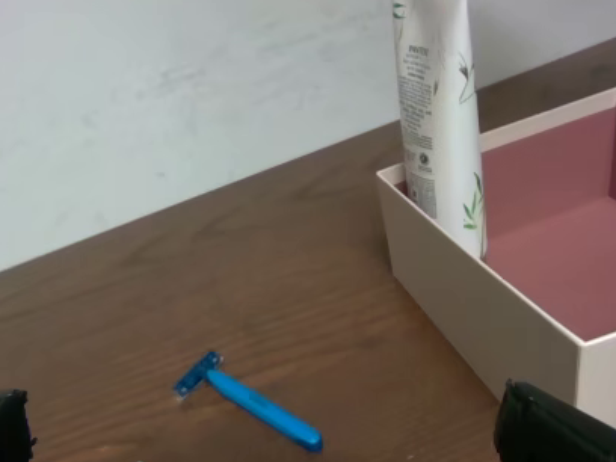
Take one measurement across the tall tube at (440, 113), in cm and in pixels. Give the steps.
Real span ≈ 4.8 cm
Opposite edges: (401, 116), (478, 112)
Span in pixels = √((478 − 401)² + (116 − 112)²) = 77 px
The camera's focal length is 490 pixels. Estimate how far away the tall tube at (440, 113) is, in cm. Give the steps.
Distance = focal length × real span / span in pixels = 490 × 4.8 / 77 = 30.5 cm
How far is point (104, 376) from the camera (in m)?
0.383
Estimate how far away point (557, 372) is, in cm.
20.4
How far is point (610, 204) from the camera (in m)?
0.379
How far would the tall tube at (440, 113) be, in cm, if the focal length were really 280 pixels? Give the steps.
Distance = focal length × real span / span in pixels = 280 × 4.8 / 77 = 17.5 cm
